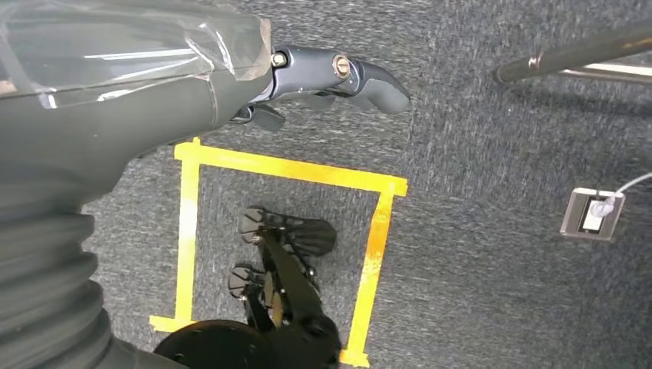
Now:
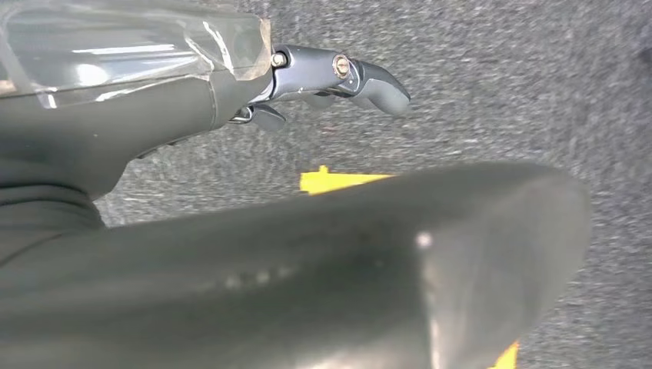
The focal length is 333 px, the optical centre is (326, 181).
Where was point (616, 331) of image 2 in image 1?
[553, 352]
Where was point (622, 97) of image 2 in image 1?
[597, 140]
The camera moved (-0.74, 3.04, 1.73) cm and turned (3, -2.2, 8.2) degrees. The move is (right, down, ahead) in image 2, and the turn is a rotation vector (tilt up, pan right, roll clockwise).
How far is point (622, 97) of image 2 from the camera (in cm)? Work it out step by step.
In image 1: (597, 140)
Lens distortion: small
Corrected for the turn = (597, 140) rotated by (-3, 2.2, -8.2) degrees = (609, 117)
Parallax in y = 117 − 97 = 20 px
Pixels from centre = 117 − 181 = -64 px
Depth = (focal length × move down − pixels from centre × move ahead) / parallax = (333 × 3.04 − (-64) × 1.73) / 20 = (1012.32 − (-110.72)) / 20 = 1123.04 / 20 = 56.2 cm
